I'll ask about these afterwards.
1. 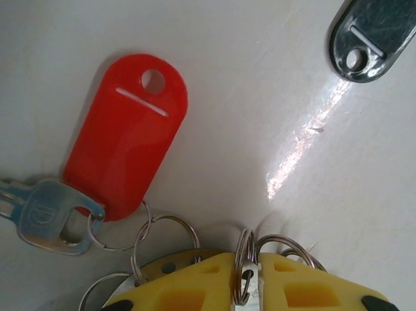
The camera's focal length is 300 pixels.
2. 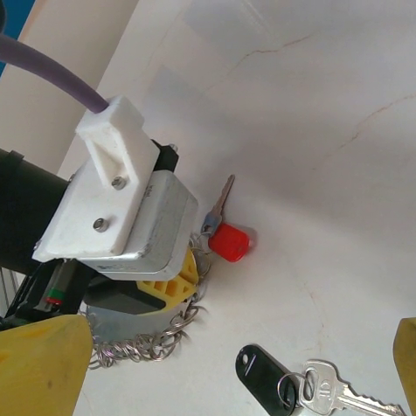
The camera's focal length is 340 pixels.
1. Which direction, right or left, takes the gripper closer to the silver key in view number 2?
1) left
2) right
2
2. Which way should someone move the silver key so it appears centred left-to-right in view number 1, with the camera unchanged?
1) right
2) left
1
